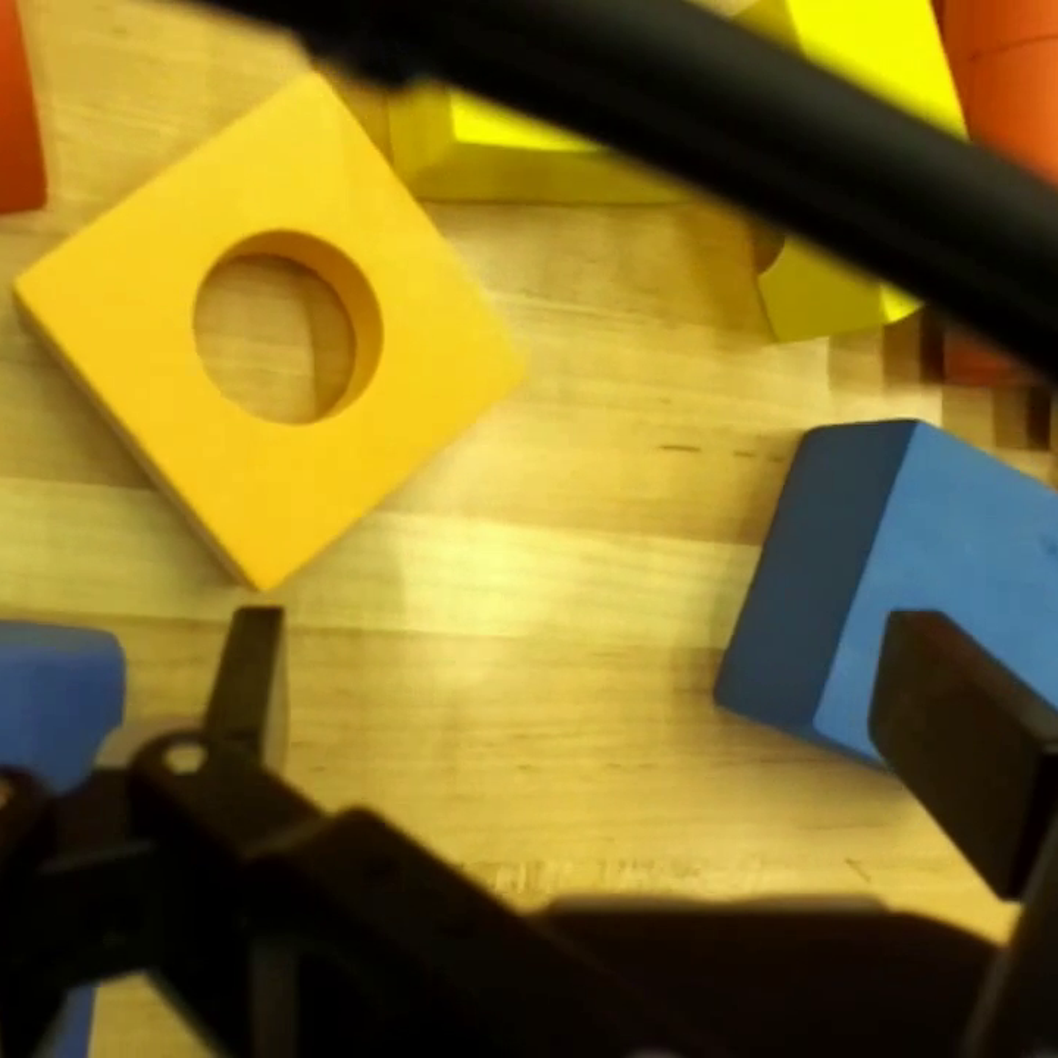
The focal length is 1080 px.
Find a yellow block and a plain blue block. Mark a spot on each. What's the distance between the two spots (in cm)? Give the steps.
Yellow block: pixel (290, 193), depth ≈ 21.4 cm
Plain blue block: pixel (917, 526), depth ≈ 24.6 cm
Gap in the image plane ≈ 15.5 cm
Depth gap = 24.6 − 21.4 = 3.2 cm
Distance = √(gap in the image plane² + depth gap²) = √(15.5² + 3.2²) = 15.8 cm
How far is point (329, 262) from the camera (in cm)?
22.5
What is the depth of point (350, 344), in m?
0.24
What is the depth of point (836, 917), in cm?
9.4
